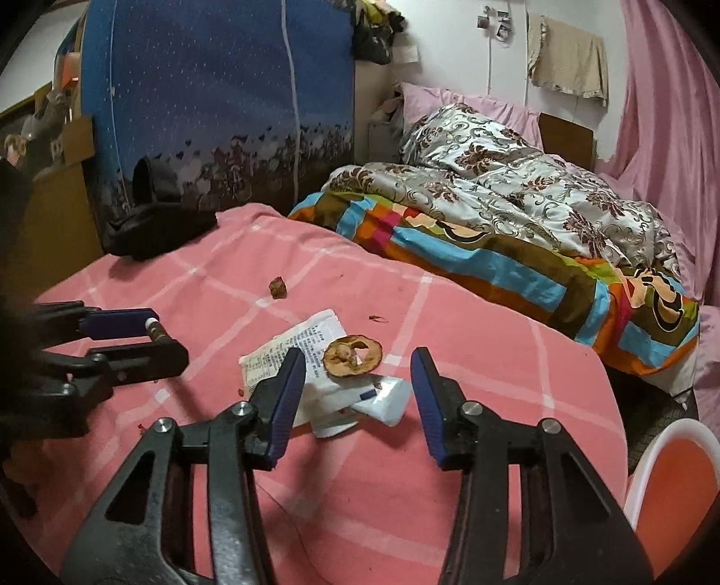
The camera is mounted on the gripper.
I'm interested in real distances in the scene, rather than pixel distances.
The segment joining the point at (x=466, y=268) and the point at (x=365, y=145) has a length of 1.803 meters.
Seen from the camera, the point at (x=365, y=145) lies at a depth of 1.957 meters.
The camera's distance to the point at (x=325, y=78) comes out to 1.189 meters.
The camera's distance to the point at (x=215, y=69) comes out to 0.647 meters.
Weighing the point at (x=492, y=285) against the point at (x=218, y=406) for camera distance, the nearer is the point at (x=218, y=406).
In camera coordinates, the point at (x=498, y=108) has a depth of 1.699 meters.
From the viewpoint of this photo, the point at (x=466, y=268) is 0.502 meters away.
